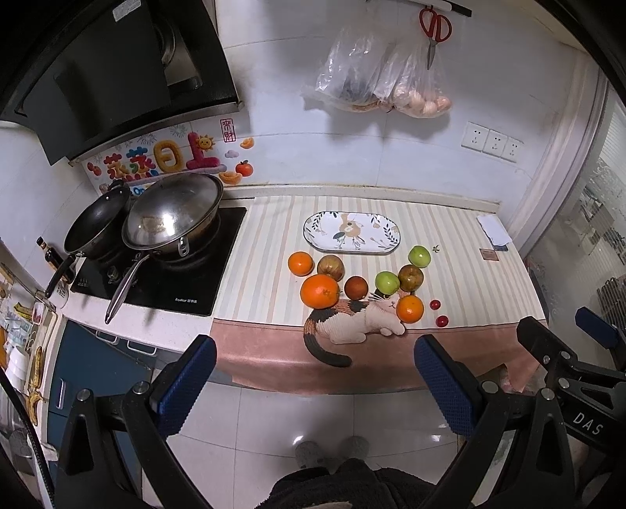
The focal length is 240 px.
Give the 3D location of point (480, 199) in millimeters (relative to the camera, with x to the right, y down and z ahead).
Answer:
(659, -256, 756)

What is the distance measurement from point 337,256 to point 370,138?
379 millimetres

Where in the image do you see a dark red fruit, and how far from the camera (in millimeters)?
(356, 287), 538 millimeters

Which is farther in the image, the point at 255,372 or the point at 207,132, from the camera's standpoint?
the point at 207,132

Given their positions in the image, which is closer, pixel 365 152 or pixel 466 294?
pixel 466 294

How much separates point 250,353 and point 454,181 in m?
0.841

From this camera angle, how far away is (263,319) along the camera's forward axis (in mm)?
538

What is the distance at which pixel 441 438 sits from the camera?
0.904m

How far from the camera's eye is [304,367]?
1.555ft

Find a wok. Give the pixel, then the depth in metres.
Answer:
(171, 221), 0.501 metres

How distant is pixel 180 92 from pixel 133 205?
12.98 inches

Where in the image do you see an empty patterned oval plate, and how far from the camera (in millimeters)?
(352, 232), 691 millimeters

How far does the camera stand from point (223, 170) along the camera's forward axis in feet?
2.438

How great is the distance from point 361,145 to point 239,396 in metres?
1.263

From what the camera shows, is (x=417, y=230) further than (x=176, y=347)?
Yes

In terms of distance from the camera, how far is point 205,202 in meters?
0.569

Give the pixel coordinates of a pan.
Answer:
(96, 221)

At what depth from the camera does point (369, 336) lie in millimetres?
505

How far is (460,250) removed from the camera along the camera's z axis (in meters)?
0.655

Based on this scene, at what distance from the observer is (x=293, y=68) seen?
1.539ft

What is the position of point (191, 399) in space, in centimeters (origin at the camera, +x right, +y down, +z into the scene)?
(-5.1, 5.6, 7.9)
